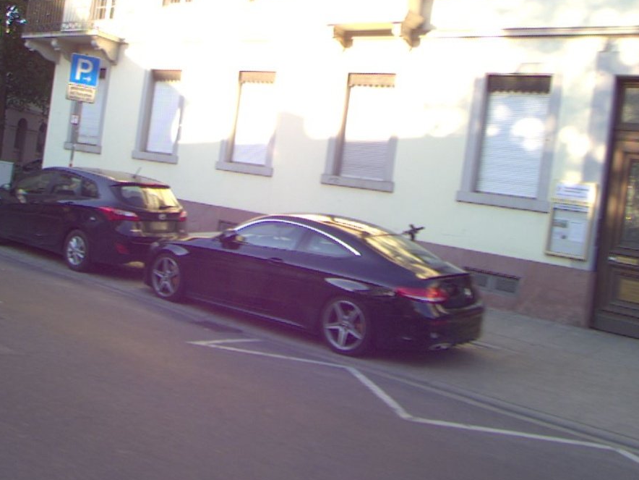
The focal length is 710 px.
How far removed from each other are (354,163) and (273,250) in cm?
536

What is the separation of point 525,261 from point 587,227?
103cm

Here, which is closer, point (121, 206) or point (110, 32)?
point (121, 206)

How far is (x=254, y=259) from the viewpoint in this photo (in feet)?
27.8

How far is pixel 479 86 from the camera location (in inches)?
472

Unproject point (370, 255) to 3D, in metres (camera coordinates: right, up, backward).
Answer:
(0.54, -0.16, -7.90)

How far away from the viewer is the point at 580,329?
10998 mm

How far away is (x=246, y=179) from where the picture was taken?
14.6m

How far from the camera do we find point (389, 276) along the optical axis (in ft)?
24.8

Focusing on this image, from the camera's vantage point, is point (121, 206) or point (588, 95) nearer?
point (121, 206)

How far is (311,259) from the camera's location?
8.10m

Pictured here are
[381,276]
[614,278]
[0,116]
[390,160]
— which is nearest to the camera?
[381,276]

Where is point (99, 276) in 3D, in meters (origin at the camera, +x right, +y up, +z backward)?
(-3.33, -0.54, -10.54)

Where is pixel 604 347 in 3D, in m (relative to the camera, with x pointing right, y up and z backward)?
(3.76, -1.36, -10.02)

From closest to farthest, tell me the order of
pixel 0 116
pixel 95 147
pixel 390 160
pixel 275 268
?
pixel 275 268, pixel 390 160, pixel 95 147, pixel 0 116

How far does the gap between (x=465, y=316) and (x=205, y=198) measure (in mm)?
8641

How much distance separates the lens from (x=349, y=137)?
533 inches

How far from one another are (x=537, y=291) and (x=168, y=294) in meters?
5.70

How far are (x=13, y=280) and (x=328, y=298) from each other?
4.08m

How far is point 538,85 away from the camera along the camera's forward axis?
457 inches

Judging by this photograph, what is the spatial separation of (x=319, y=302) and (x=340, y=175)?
583cm

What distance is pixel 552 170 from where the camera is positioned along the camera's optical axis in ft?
37.2

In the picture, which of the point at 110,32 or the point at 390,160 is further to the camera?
the point at 110,32
